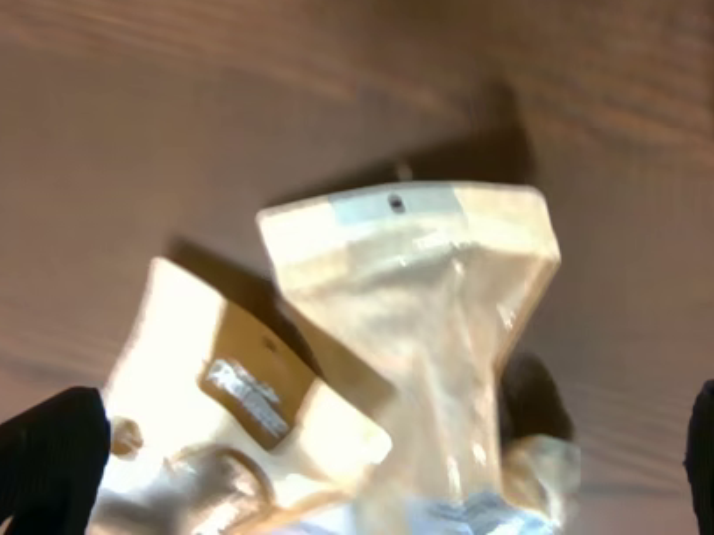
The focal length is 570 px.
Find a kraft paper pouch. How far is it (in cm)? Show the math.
Pixel: (244, 448)
Edge pixels: (105, 387), (361, 483)
Span in the image = √((361 − 105)² + (483 − 387)²) = 273 px
Real span ≈ 16.2 cm
Distance from the camera = focal length × real span / span in the image = 570 × 16.2 / 273 = 33.8 cm
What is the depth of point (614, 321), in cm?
31.6
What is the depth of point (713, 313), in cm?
31.1
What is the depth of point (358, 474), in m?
0.298
